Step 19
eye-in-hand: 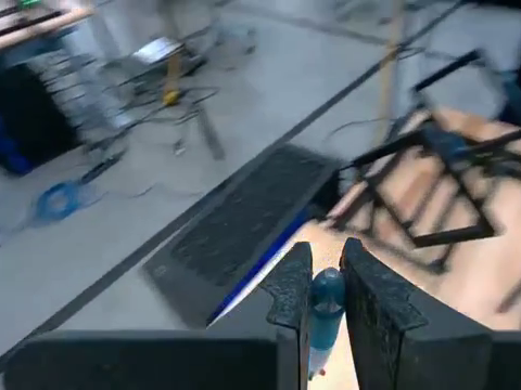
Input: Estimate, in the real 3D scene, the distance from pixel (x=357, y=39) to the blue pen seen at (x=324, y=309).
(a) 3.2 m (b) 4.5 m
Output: a
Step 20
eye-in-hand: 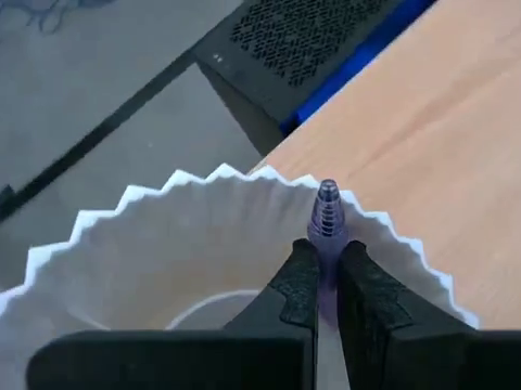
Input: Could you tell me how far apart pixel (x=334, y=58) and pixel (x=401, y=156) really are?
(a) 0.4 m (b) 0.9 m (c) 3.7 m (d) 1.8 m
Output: a
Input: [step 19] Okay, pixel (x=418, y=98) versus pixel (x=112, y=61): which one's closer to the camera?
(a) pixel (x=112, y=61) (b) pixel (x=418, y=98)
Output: b
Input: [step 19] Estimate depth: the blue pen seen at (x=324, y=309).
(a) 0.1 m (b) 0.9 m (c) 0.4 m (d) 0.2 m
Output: a
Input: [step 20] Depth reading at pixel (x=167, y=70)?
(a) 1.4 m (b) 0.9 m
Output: a
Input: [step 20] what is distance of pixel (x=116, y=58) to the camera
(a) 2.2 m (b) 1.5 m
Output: b
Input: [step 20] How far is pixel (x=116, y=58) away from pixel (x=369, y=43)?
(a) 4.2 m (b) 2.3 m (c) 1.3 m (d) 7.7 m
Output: c
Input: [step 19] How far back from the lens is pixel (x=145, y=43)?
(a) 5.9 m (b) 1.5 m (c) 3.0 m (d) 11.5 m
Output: c
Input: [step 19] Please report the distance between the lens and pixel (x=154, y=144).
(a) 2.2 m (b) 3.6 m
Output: a
